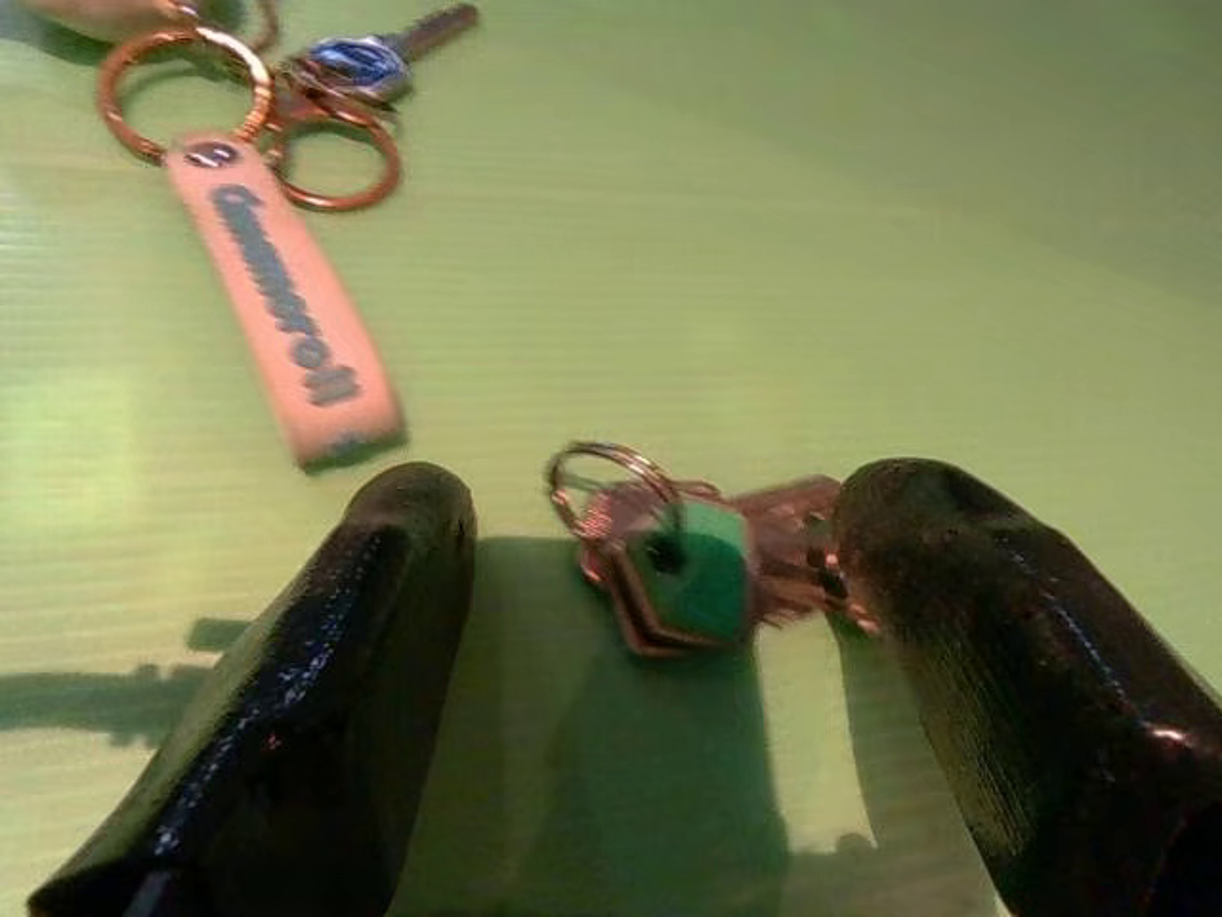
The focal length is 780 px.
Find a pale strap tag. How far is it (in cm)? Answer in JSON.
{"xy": [333, 400], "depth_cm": 10.5}
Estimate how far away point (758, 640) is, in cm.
11.2
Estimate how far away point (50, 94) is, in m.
0.13
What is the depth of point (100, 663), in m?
0.09
